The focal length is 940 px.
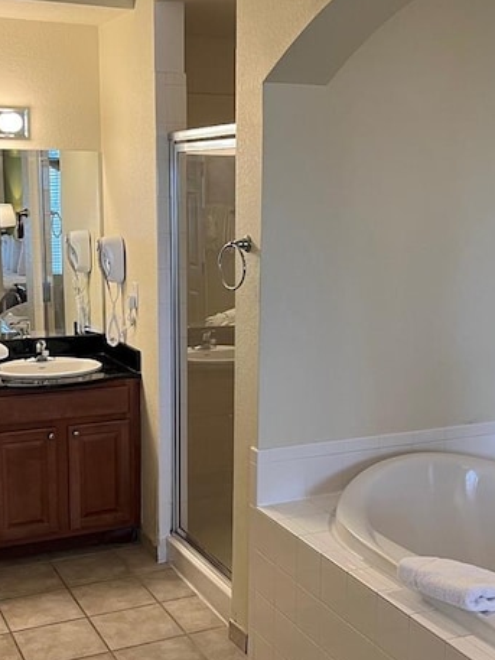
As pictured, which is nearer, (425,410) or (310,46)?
(310,46)

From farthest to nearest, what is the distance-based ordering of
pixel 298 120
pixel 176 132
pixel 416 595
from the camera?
pixel 176 132 → pixel 298 120 → pixel 416 595

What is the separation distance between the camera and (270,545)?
2993 millimetres

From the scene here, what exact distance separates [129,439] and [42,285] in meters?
0.84

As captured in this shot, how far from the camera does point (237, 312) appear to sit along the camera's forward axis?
3126 millimetres

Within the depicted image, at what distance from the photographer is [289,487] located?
310cm

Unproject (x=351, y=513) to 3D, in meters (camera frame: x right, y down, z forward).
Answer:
(0.32, 0.56, 2.86)

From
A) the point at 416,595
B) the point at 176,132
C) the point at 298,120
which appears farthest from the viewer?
the point at 176,132

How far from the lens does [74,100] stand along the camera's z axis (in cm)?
430

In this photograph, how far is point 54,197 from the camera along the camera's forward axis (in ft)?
14.1

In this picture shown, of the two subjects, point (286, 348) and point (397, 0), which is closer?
point (397, 0)

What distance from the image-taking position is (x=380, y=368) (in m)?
3.26

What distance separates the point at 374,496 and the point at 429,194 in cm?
106

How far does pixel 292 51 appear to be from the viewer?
2739mm

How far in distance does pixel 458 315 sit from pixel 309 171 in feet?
2.80

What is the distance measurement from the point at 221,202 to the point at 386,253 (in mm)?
687

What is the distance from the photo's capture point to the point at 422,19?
318 cm

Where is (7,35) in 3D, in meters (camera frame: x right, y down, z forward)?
(-1.04, -1.27, 4.13)

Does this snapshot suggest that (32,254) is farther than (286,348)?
Yes

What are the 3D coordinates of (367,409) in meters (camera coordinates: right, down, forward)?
(0.41, 0.28, 3.26)

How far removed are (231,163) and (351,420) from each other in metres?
1.01

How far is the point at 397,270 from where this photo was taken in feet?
10.7

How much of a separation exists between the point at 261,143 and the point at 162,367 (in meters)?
1.25
